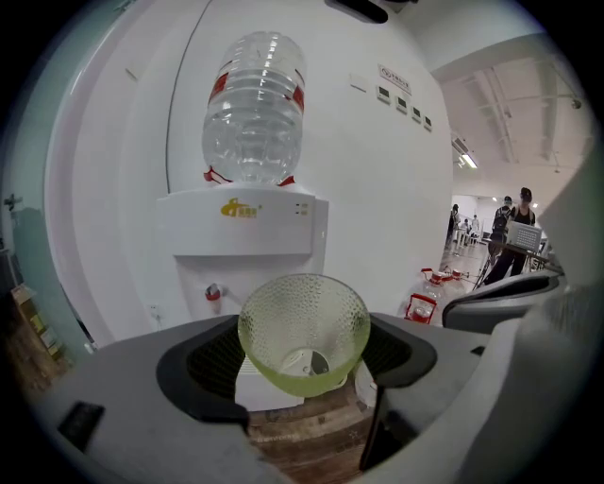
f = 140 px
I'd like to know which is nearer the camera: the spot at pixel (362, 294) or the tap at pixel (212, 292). Closer: the tap at pixel (212, 292)
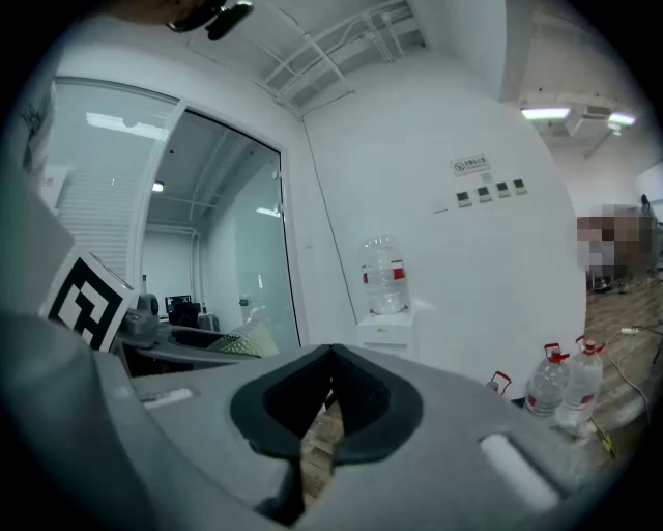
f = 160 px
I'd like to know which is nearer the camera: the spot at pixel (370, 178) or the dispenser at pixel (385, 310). Closer: the dispenser at pixel (385, 310)
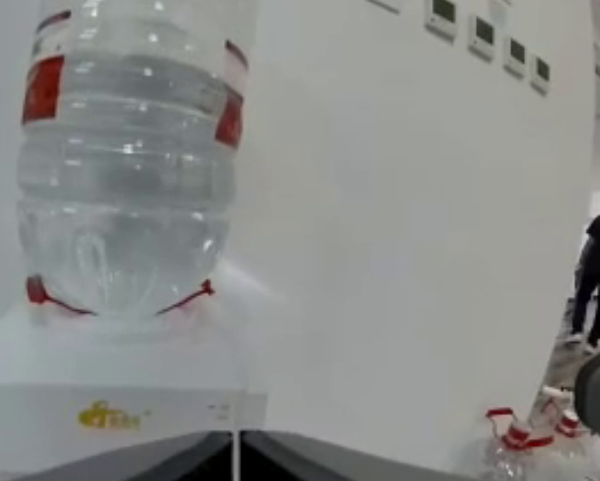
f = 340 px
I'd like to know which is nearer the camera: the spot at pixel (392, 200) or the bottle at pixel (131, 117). Closer: the bottle at pixel (131, 117)
